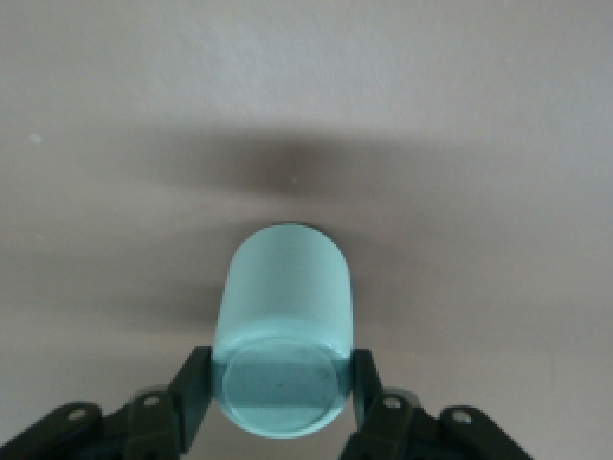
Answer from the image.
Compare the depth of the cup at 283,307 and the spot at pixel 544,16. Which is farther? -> the spot at pixel 544,16
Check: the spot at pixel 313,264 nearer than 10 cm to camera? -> no
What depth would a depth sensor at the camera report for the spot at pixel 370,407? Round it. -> about 11 cm
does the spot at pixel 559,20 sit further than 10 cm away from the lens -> yes
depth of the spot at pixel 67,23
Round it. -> about 18 cm
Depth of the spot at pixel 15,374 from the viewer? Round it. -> about 24 cm
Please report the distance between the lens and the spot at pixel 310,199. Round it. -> about 21 cm
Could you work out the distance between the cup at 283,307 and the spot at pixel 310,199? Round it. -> about 8 cm
